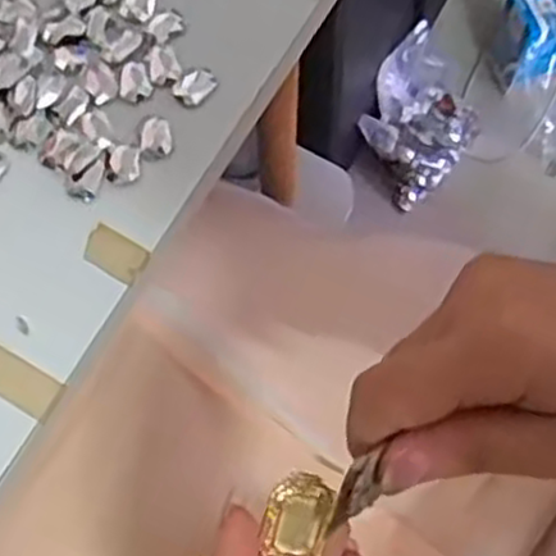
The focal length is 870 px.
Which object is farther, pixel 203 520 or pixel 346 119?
pixel 346 119

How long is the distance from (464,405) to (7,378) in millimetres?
168

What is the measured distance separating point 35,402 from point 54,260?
0.178ft

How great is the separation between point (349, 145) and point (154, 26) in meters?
0.49

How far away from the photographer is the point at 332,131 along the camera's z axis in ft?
2.66

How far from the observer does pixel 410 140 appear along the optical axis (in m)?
0.87

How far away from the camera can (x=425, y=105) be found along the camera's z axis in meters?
0.88

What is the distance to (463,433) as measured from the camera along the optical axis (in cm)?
23.2

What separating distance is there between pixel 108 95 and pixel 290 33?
0.08m

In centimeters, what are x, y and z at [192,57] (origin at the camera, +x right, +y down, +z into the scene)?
(-3.4, -8.7, 35.4)

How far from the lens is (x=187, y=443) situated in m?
0.38

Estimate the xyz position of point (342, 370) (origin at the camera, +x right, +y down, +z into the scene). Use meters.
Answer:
(0.029, 0.042, 0.394)

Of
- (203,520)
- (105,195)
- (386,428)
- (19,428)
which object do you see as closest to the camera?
(386,428)

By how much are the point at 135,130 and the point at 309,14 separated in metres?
0.09

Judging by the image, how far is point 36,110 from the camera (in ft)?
1.14

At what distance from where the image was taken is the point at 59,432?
0.36 metres

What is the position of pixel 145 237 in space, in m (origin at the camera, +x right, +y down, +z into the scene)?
(-0.050, -0.015, 0.332)

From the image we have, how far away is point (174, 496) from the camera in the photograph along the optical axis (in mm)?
377

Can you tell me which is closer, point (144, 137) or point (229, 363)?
point (144, 137)

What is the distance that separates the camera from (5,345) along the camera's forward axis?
0.32 meters

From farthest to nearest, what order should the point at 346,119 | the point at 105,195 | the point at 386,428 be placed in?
the point at 346,119 → the point at 105,195 → the point at 386,428

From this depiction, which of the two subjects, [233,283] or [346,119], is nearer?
[233,283]

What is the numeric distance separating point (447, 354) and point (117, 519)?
0.19 meters
